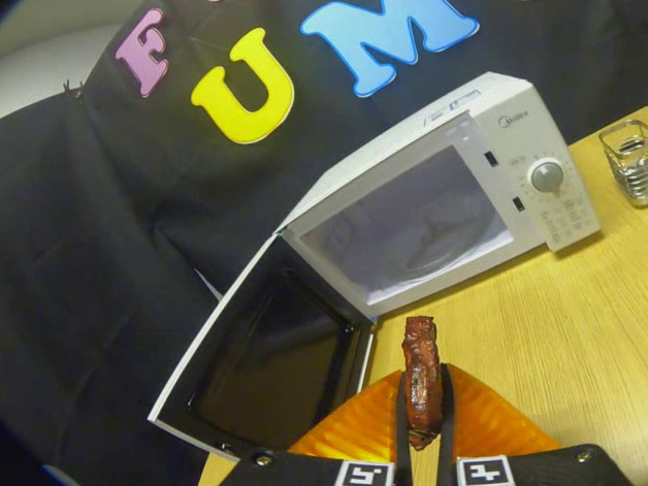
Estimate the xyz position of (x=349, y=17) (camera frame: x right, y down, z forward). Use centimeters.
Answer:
(1.0, -60.7, 63.2)

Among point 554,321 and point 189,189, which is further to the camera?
point 189,189

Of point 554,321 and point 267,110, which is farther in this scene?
point 267,110

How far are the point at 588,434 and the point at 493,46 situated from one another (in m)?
0.814

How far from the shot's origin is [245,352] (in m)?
0.338

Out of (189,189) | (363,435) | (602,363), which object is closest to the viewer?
(363,435)

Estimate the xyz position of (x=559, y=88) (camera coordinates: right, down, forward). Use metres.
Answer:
(0.496, -0.411, 0.542)

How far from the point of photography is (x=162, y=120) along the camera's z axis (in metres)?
0.932

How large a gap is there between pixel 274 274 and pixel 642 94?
34.94 inches

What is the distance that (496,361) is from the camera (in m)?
0.309

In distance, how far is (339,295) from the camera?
0.507m

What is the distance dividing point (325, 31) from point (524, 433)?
34.81 inches

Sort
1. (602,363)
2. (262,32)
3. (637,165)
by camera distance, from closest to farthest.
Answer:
1. (602,363)
2. (637,165)
3. (262,32)

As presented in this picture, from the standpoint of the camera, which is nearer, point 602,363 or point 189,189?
point 602,363

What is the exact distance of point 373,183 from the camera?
0.394 m

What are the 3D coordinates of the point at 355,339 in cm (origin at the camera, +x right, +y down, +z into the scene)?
(4.0, 16.3, 47.9)

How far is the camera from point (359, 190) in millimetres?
404

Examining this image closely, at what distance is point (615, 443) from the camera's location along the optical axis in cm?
14.1

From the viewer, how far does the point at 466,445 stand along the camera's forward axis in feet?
0.238

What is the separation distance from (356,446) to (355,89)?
31.95 inches

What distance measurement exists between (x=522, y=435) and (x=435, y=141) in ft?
1.092

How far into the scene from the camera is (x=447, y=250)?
1.586ft

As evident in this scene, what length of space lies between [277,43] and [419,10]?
1.191 feet
